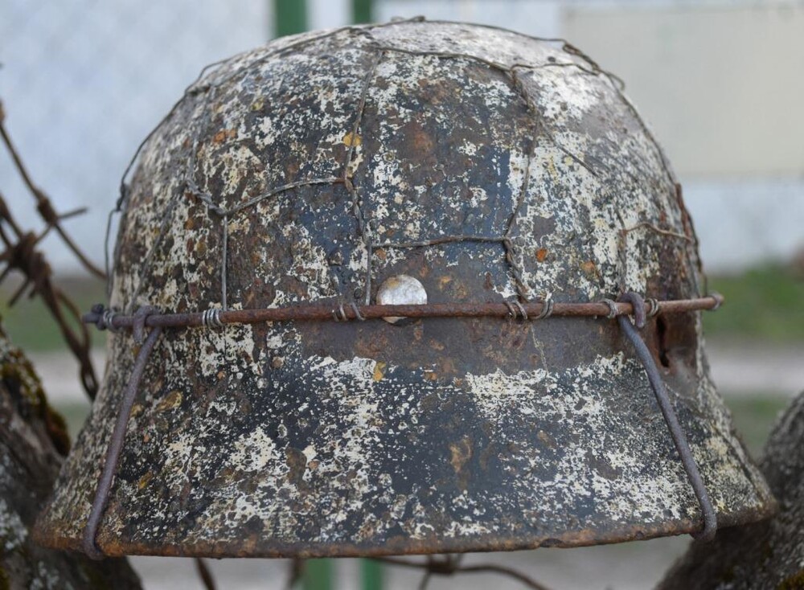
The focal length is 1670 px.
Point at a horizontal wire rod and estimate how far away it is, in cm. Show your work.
Location: (406, 313)
Opposite edges: (83, 317), (719, 303)
Apparent size = sqrt((719 - 83)**2 + (317 - 303)**2) = 636 px
Physical size ~ 20.2 cm
Distance = focal length * physical size / apparent size = 1670 * 20.2 / 636 = 53.0 cm
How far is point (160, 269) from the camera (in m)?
0.559
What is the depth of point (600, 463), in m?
0.519
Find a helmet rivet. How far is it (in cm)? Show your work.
Location: (400, 293)
Opposite edges: (377, 301), (424, 285)
Apparent size = sqrt((424 - 377)**2 + (301 - 285)**2) = 50 px
Physical size ~ 1.5 cm
Distance = focal length * physical size / apparent size = 1670 * 1.5 / 50 = 50.1 cm
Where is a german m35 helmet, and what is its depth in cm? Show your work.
Location: (437, 251)
Opposite edges: (88, 319), (713, 297)
Apparent size = sqrt((713 - 88)**2 + (319 - 297)**2) = 625 px
Physical size ~ 20.0 cm
Distance = focal length * physical size / apparent size = 1670 * 20.0 / 625 = 53.4 cm
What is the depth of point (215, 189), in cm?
55.2
